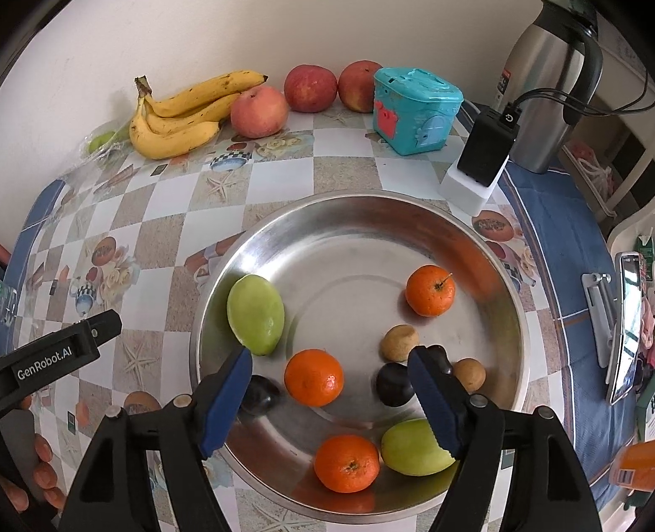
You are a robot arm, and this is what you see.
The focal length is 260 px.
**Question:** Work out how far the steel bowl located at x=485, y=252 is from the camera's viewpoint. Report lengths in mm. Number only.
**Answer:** 168

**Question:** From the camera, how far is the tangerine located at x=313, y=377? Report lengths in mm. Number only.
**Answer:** 136

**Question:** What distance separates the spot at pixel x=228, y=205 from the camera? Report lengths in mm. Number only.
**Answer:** 235

